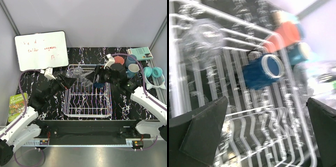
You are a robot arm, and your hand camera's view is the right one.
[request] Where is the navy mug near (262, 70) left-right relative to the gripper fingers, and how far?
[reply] left 0.019 meters
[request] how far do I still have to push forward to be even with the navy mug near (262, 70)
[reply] 0.177 meters
